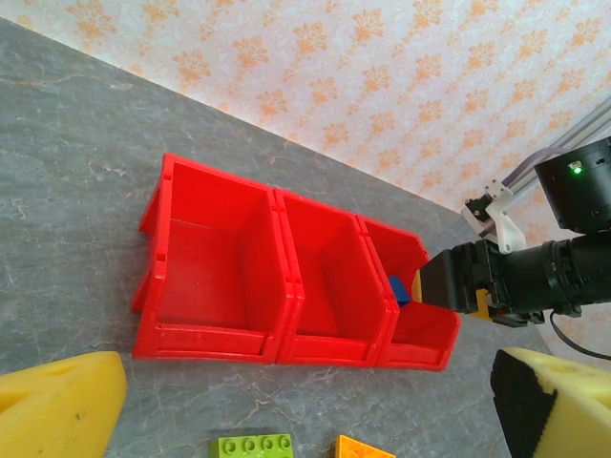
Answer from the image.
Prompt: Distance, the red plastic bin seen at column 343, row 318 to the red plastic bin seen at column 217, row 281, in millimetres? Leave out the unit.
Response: 152

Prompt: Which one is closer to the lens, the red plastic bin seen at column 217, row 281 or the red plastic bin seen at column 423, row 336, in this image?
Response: red plastic bin seen at column 217, row 281

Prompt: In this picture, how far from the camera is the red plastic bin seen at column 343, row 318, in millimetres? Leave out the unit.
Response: 438

